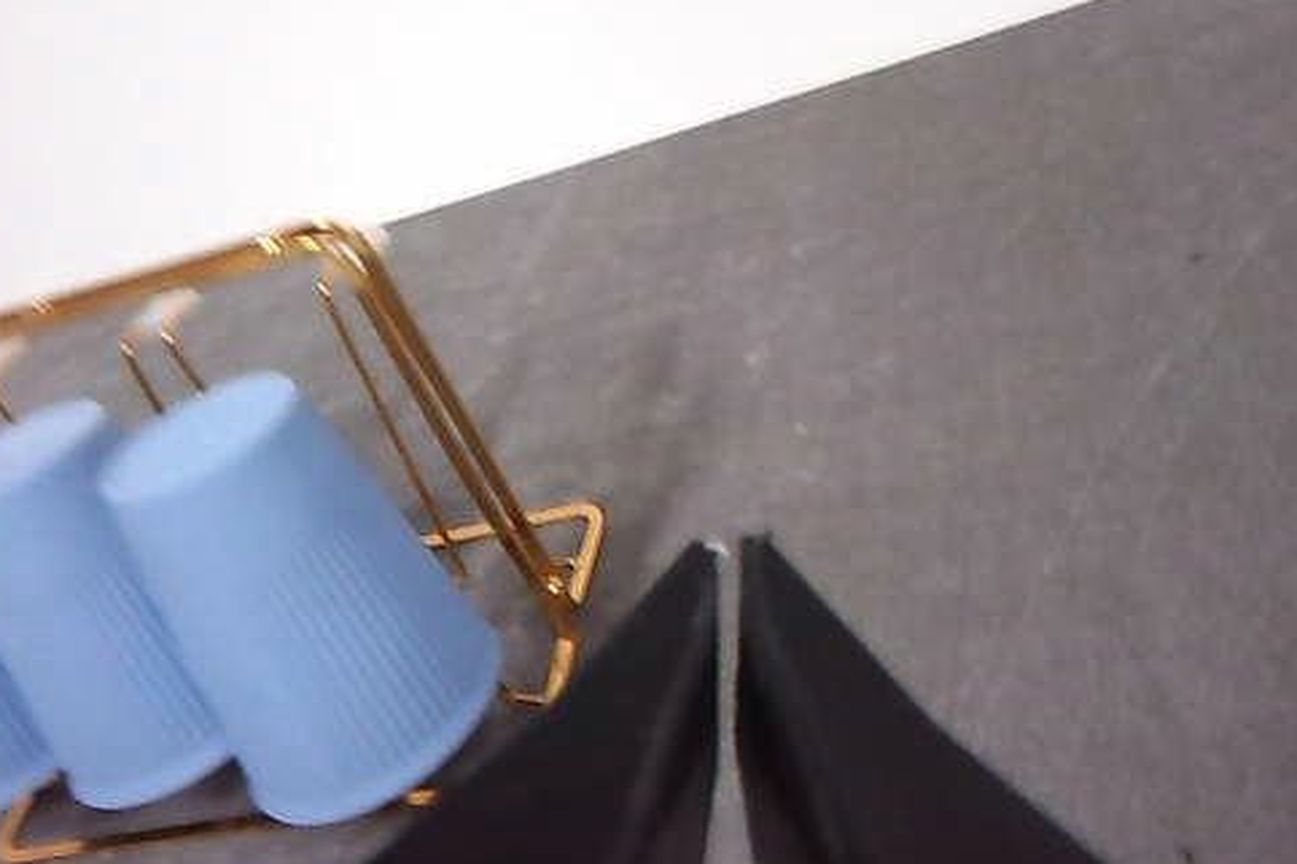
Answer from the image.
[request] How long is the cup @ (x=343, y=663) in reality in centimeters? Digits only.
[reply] 12.6
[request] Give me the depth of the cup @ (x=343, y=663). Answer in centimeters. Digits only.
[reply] 33.5
